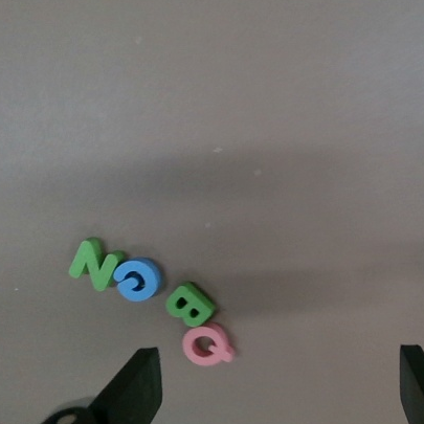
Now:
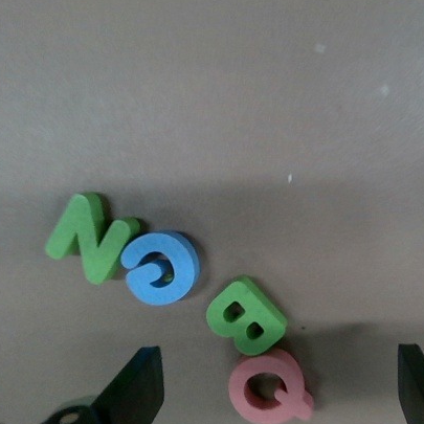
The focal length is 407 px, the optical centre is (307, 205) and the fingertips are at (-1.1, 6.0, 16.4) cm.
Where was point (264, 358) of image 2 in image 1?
[201, 328]
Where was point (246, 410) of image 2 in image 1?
[194, 358]
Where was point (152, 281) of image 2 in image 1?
[132, 287]
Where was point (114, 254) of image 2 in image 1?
[109, 273]
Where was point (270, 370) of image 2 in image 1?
[205, 334]
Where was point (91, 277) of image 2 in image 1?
[97, 287]
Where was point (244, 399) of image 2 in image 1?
[192, 352]
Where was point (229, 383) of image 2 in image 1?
[182, 343]
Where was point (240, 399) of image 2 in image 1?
[190, 352]
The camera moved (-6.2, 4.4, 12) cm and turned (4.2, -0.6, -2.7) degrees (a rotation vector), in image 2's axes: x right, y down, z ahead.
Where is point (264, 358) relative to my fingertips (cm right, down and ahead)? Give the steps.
Same point in image 1: (201, 328)
Lens distortion: small
With the camera's turn undone = (201, 328) rotated by (-4.2, 0.6, 2.7) degrees = (196, 356)
Disparity in x = 196 - 264 = -68 px
Pixels from centre = 196 - 307 = -111 px
Depth = (focal length * move right - pixels from centre * move ahead) / disparity = (407 * (-6.2) - (-111) * 12) / (-68) = (-2523.4 - (-1332)) / (-68) = -1191.4 / (-68) = 17.5 cm
Right of the camera = (x - centre x) * depth / focal length = (264 - 307) * 17.5 / 407 = -1.8 cm
Down from the camera = (y - centre y) * depth / focal length = (358 - 205) * 17.5 / 407 = 6.6 cm
Offset = (right, down, depth) - fingertips = (-1.8, 6.6, 17.5) - (-1.1, 6.0, 16.4) = (-0.7, 0.6, 1.1) cm
Between the fingers? maybe
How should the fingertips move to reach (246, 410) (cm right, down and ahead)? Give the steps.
Same point in image 1: (194, 358)
Lens distortion: small
With the camera's turn undone = (194, 358) rotated by (-4.2, 0.6, 2.7) degrees = (187, 387)
Disparity in x = 187 - 246 = -59 px
Pixels from centre = 187 - 307 = -120 px
Depth = (focal length * move right - pixels from centre * move ahead) / disparity = (407 * (-6.2) - (-120) * 12) / (-59) = (-2523.4 - (-1440)) / (-59) = -1083.4 / (-59) = 18.4 cm
Right of the camera = (x - centre x) * depth / focal length = (246 - 307) * 18.4 / 407 = -2.8 cm
Down from the camera = (y - centre y) * depth / focal length = (410 - 205) * 18.4 / 407 = 9.3 cm
Offset = (right, down, depth) - fingertips = (-2.8, 9.3, 18.4) - (-1.1, 6.0, 16.4) = (-1.7, 3.3, 2.0) cm
Between the fingers? no
